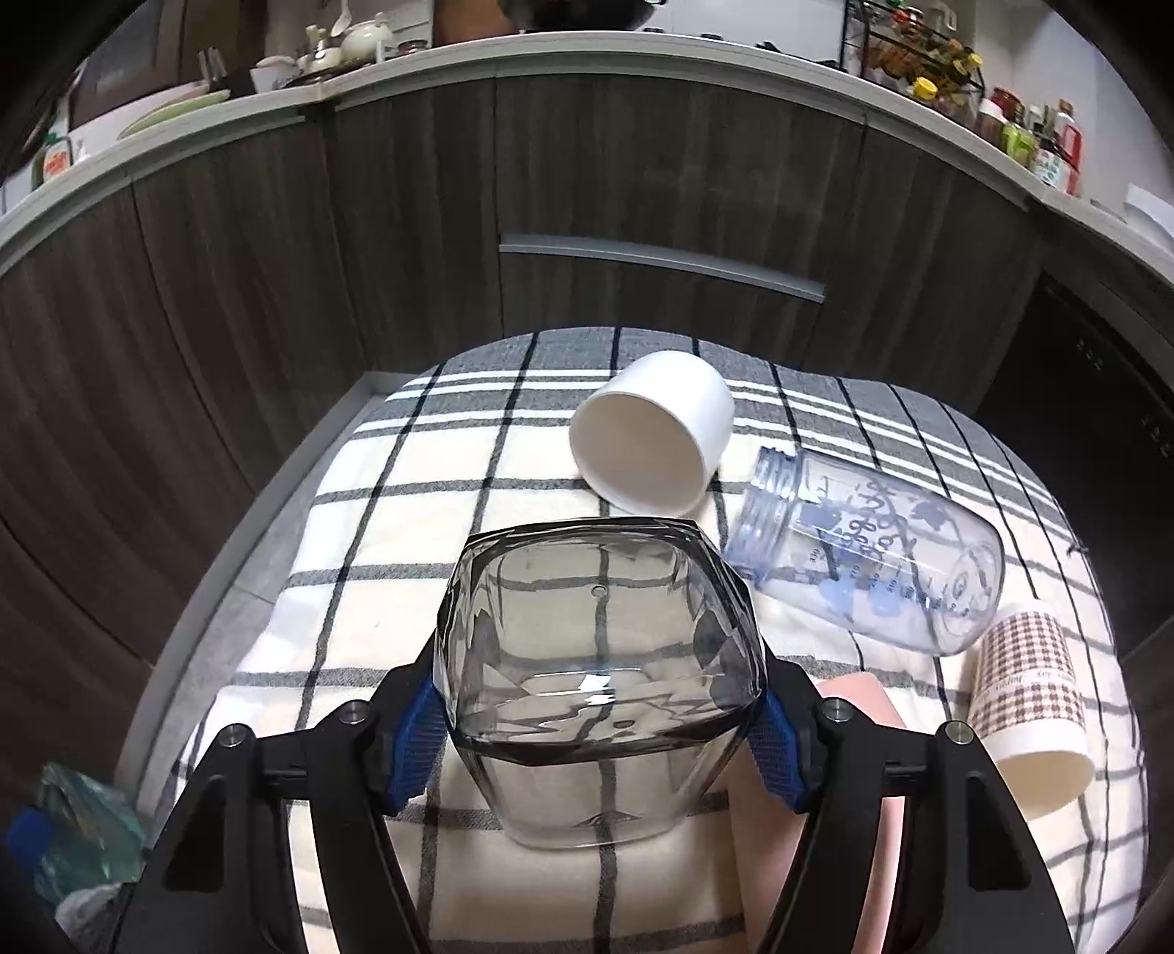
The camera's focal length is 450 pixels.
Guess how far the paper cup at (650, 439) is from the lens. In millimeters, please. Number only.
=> 189
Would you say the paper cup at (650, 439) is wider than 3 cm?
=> Yes
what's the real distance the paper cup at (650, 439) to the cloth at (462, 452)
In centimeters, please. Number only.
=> 11.3
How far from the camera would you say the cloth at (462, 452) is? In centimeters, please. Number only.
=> 24.7
